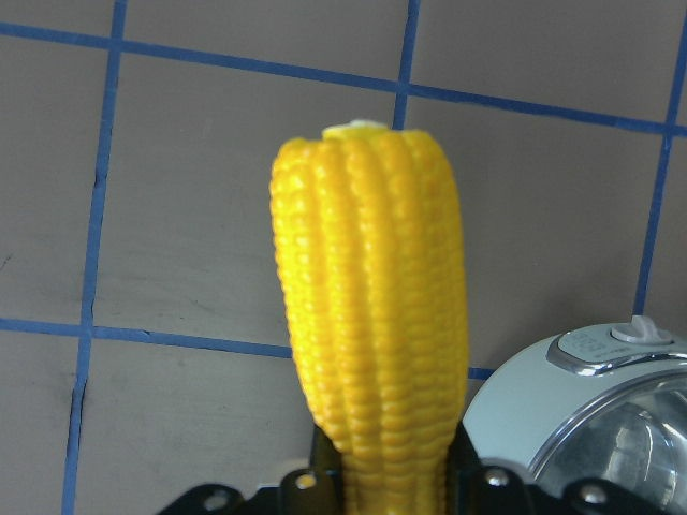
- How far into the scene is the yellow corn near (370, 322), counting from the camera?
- around 4.6 inches
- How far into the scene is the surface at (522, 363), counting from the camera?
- around 15.5 inches
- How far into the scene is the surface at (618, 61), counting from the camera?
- around 17.1 inches
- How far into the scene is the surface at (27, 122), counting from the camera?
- around 15.9 inches
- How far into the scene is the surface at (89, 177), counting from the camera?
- around 16.1 inches
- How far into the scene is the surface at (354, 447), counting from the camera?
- around 4.9 inches
